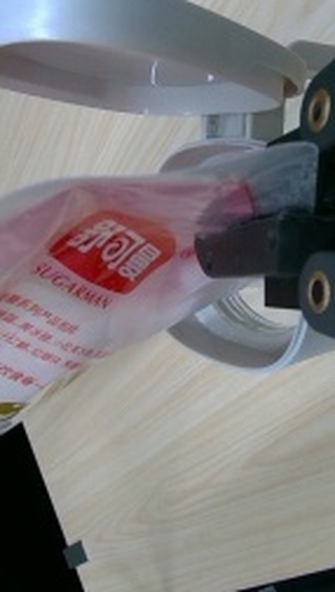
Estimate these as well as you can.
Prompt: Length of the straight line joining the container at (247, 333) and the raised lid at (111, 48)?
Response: about 11.8 centimetres

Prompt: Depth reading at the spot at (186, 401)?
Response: about 35.7 centimetres

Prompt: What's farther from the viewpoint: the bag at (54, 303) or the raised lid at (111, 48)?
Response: the bag

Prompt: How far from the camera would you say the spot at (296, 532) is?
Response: about 29.6 centimetres

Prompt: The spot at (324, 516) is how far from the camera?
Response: about 27.8 centimetres

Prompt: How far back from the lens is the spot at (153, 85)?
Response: about 16.4 centimetres

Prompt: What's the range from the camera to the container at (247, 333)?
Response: about 18.7 centimetres

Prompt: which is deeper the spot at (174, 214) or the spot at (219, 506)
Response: the spot at (219, 506)

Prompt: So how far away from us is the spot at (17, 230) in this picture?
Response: about 8.8 centimetres

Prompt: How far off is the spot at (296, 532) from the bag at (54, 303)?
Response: about 24.8 centimetres

